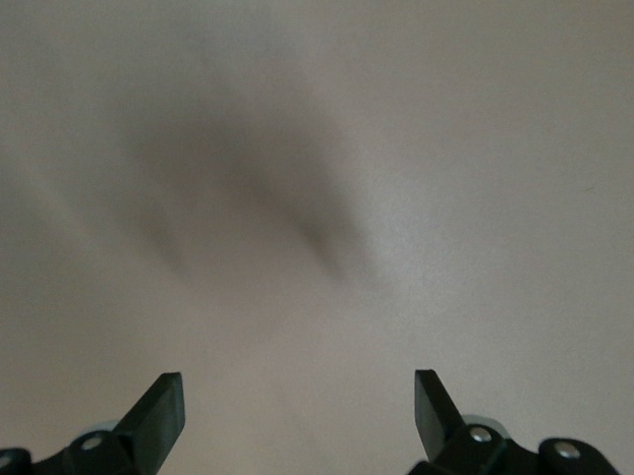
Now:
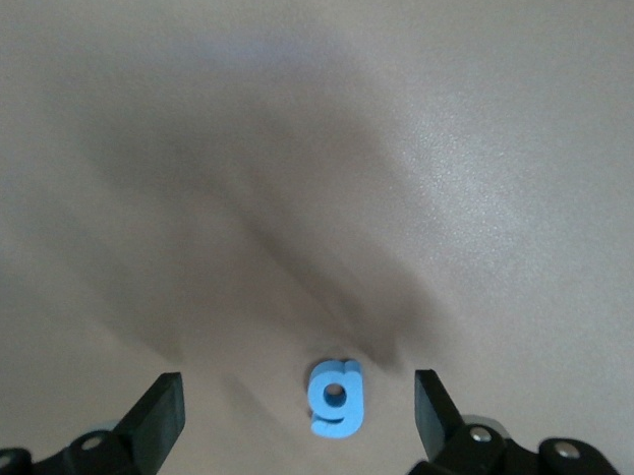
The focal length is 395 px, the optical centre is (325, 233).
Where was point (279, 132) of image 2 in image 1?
[194, 369]
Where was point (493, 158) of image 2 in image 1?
[312, 400]
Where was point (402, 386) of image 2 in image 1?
out of view
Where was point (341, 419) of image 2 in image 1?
out of view
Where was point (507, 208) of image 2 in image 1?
[317, 426]
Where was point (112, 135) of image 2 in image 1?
[93, 354]
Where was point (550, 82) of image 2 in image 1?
[345, 368]
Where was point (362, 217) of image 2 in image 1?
[236, 420]
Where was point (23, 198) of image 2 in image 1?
[27, 379]
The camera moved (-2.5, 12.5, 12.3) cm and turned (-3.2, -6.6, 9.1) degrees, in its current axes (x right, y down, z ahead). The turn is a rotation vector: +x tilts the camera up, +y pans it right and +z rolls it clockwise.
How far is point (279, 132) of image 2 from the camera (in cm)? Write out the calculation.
Match in image 1: (194, 369)
Lens distortion: small
Corrected for the turn = (194, 369) rotated by (3.2, 6.6, -9.1) degrees = (265, 356)
Shift in y = 356 - 132 = 224 px
Pixels from centre = 356 - 233 = 123 px
Depth = (focal length · move down - pixels from centre · move ahead) / shift = (395 · 12.5 - 123 · 12.3) / 224 = (4937.5 - 1512.9) / 224 = 3424.6 / 224 = 15.3 cm
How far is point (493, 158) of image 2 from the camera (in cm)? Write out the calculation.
Match in image 1: (312, 400)
Lens distortion: small
Corrected for the turn = (312, 400) rotated by (3.2, 6.6, -9.1) degrees = (382, 372)
Shift in y = 372 - 158 = 214 px
Pixels from centre = 372 - 233 = 139 px
Depth = (focal length · move down - pixels from centre · move ahead) / shift = (395 · 12.5 - 139 · 12.3) / 214 = (4937.5 - 1709.7) / 214 = 3227.8 / 214 = 15.1 cm
